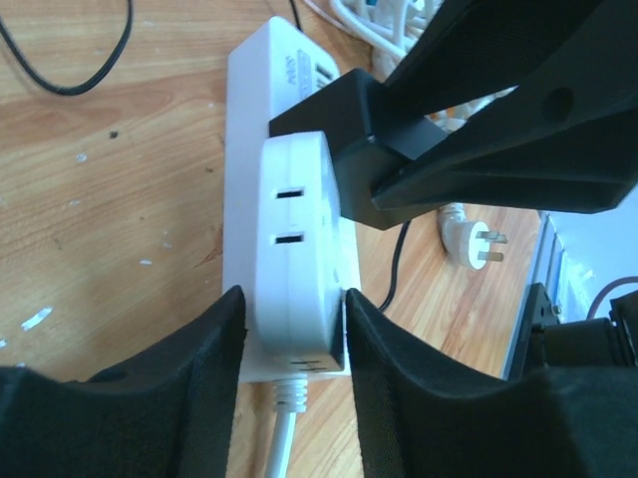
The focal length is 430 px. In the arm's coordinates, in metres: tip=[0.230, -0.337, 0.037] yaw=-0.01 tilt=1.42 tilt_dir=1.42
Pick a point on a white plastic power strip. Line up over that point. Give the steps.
White plastic power strip: at (283, 67)
Where the gripper would land: (238, 316)
Error right in the image ≈ -0.012 m (measured parallel to the ground, though from here the point appears right of the landing spot)
Error up in the image ≈ 0.103 m
Image right, in the arm's axes = (cos(yaw), sin(yaw)) = (cos(-0.01), sin(-0.01)) = (1.000, -0.010)
Image up, in the arm's axes = (-sin(yaw), cos(yaw)) = (0.010, 1.000)
Move = error right × image right + error up × image up = -0.012 × (1.000, -0.010) + 0.103 × (0.010, 1.000) = (-0.011, 0.103) m
Target = tip + move = (0.230, -0.337) + (-0.011, 0.103) = (0.219, -0.234) m
Length of the move = √((-0.011)² + 0.103²) = 0.104 m
Lined up to begin with (within 0.02 m)? 0.104 ≥ 0.02, so no
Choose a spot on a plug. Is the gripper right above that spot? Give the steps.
Plug: at (469, 238)
Where the gripper would land: (238, 316)
Error right in the image ≈ 0.175 m
Error up in the image ≈ 0.095 m
Image right, in the arm's axes = (cos(yaw), sin(yaw)) = (cos(-0.01), sin(-0.01)) = (1.000, -0.010)
Image up, in the arm's axes = (-sin(yaw), cos(yaw)) = (0.010, 1.000)
Move = error right × image right + error up × image up = 0.175 × (1.000, -0.010) + 0.095 × (0.010, 1.000) = (0.176, 0.093) m
Target = tip + move = (0.230, -0.337) + (0.176, 0.093) = (0.406, -0.244) m
Length of the move = √(0.176² + 0.093²) = 0.199 m
Lined up (within 0.02 m)? 0.199 ≥ 0.02, so no
